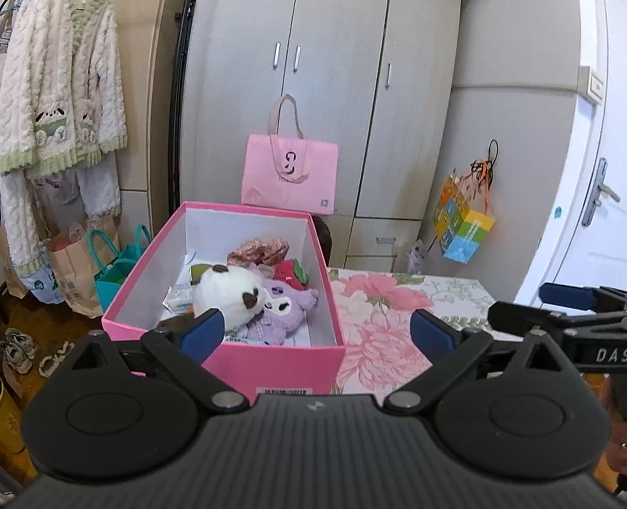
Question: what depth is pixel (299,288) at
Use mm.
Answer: The depth is 411 mm.

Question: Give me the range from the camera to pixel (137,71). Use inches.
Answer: About 33.2 in.

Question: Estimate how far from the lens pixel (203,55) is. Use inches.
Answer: Its depth is about 31.9 in.

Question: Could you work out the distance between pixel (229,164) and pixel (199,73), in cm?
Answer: Approximately 35.3 cm.

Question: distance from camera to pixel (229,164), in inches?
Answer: I'd estimate 40.1 in.

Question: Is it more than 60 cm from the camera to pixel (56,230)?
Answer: Yes.

